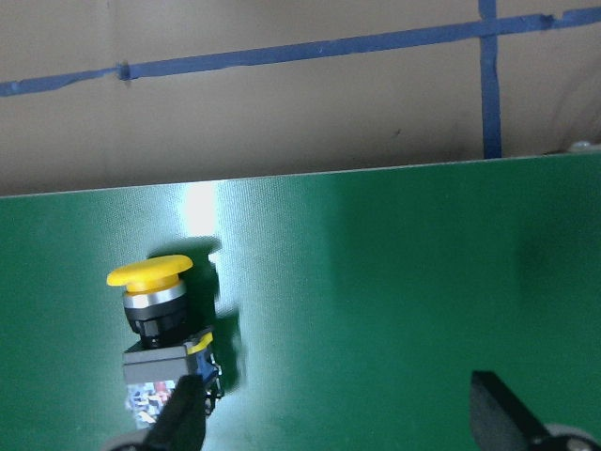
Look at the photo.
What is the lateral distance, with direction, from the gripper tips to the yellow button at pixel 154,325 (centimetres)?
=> 8.4 cm left, roughly.
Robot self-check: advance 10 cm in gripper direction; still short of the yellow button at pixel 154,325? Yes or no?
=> no
